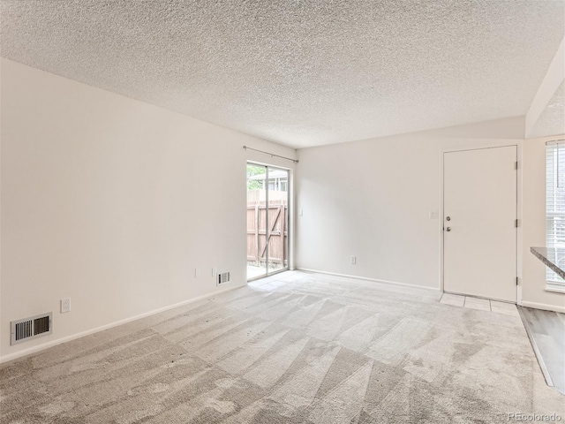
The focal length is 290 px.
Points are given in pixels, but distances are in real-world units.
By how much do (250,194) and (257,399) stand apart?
3565mm

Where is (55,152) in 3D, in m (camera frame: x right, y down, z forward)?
(-2.11, -0.55, 2.66)

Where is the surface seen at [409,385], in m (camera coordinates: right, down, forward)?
(0.90, 1.23, 2.04)

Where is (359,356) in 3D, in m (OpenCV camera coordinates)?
(0.66, 1.23, 2.45)

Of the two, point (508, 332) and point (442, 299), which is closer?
point (508, 332)

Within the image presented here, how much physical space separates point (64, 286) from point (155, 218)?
1.12 metres

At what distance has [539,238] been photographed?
367 cm

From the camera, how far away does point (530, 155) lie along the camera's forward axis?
3756 mm

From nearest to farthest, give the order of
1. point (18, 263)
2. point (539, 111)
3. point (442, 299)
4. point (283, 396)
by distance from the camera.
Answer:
point (283, 396), point (18, 263), point (539, 111), point (442, 299)

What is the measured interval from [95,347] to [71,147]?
190cm

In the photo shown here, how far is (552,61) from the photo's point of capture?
7.94ft

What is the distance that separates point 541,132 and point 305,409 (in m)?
4.16

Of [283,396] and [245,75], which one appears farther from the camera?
[245,75]

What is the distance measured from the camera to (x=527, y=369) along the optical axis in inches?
88.7

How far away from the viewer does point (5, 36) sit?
2.08 meters

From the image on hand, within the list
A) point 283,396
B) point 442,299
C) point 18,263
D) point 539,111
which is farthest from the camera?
point 442,299

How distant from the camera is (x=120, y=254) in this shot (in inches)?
124

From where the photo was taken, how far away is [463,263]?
13.9 ft

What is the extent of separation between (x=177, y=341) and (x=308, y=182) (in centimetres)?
394

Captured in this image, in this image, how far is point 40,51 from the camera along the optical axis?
2.28m

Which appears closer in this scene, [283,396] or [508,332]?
[283,396]

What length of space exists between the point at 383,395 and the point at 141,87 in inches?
136

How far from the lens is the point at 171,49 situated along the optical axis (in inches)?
88.3
